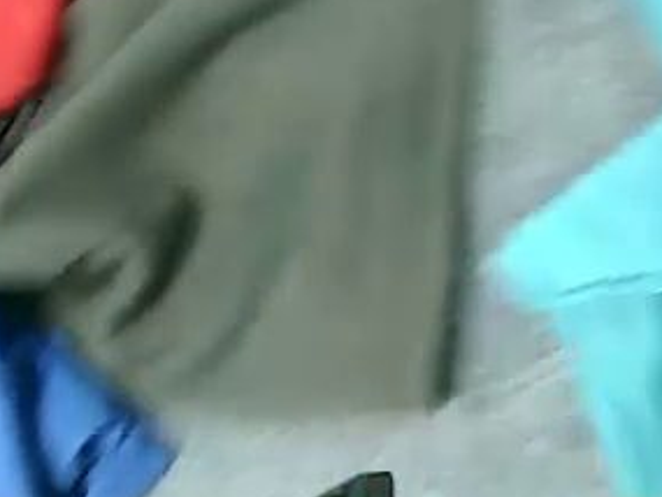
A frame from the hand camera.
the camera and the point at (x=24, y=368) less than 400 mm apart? yes
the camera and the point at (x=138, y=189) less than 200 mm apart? no
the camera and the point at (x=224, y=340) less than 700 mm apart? yes
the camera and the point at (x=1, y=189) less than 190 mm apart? no
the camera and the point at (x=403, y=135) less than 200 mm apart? no
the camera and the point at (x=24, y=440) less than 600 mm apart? yes
